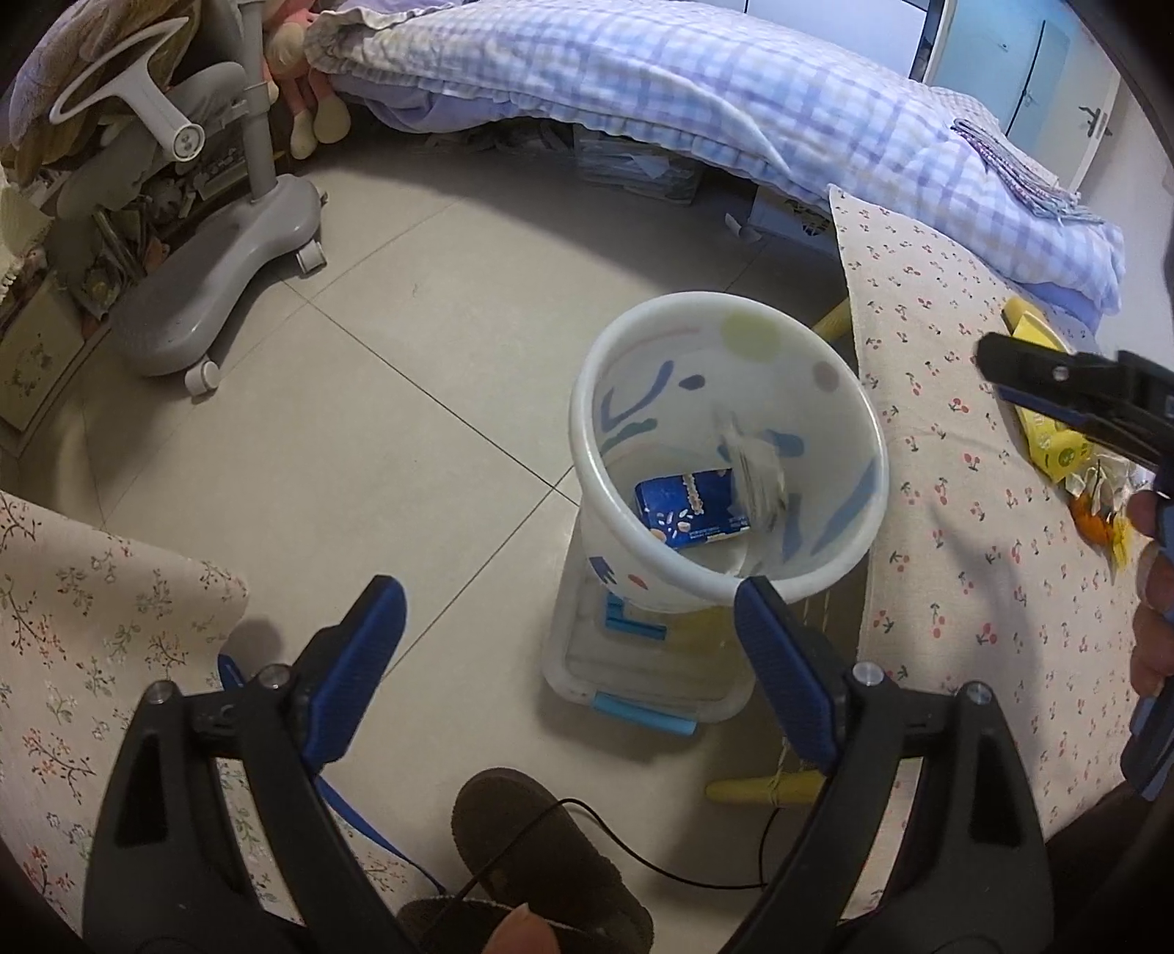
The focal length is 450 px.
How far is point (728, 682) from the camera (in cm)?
32.4
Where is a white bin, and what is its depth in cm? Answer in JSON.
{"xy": [674, 356], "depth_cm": 29.9}
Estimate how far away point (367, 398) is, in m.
0.592
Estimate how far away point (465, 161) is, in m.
0.923
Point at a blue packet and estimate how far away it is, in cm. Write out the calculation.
Pixel: (687, 508)
Endpoints: (682, 474), (699, 543)
Size in the image = √((699 − 682)² + (543 − 474)²) = 71 px
Real size ≈ 6.0 cm
Depth = focal length × real size / size in the image = 450 × 6.0 / 71 = 38.0 cm
